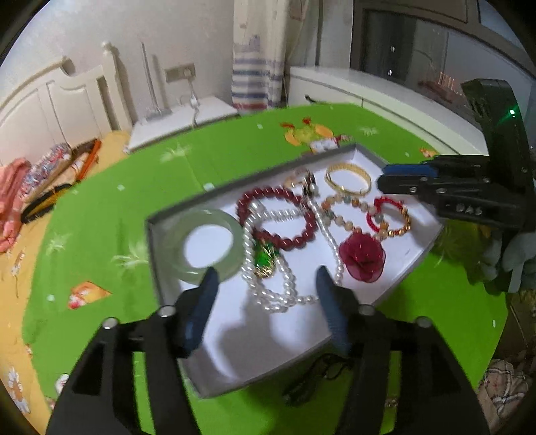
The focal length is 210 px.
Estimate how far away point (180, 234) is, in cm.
19.3
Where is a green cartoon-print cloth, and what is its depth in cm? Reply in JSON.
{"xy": [93, 240], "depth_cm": 19.9}
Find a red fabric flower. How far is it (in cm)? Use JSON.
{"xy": [361, 253], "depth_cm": 16.0}
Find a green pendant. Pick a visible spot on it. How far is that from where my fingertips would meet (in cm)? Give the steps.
Where the fingertips would meet: pixel (267, 274), depth ≈ 13.1 cm
Green pendant: pixel (267, 253), depth ≈ 18.0 cm
Forward = object depth - fingertip depth = 18.0 - 13.1 = 4.9 cm
Right of the fingertips ≈ 0.0 cm
Down from the fingertips ≈ -0.6 cm
Total distance = √(forward² + right² + down²) = √(4.9² + 0.0² + (-0.6)²) = 4.9 cm
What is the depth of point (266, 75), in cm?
79.5
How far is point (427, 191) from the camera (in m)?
0.125
